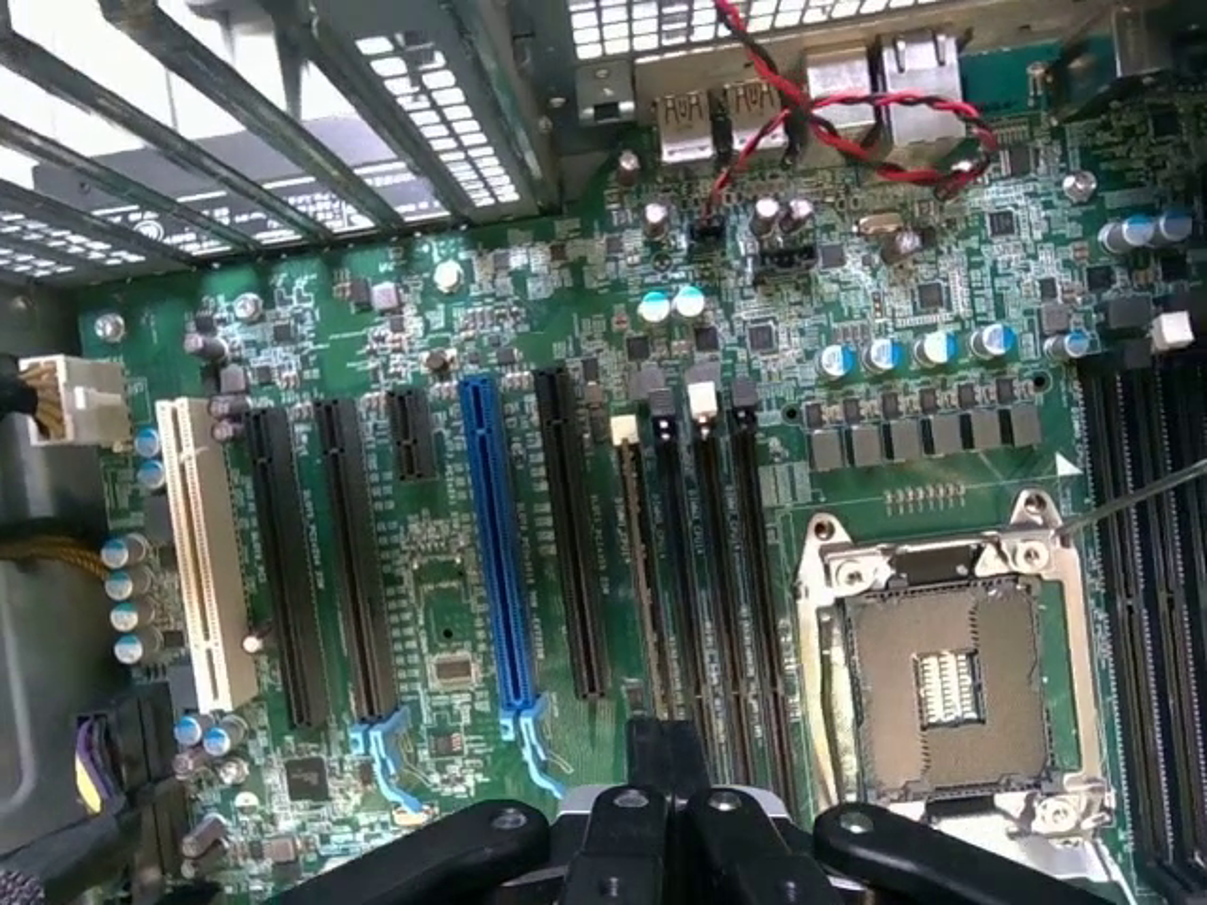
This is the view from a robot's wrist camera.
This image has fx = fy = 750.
| the bare metal CPU socket @ column 945, row 655 width estimate | 1.9 inches. |
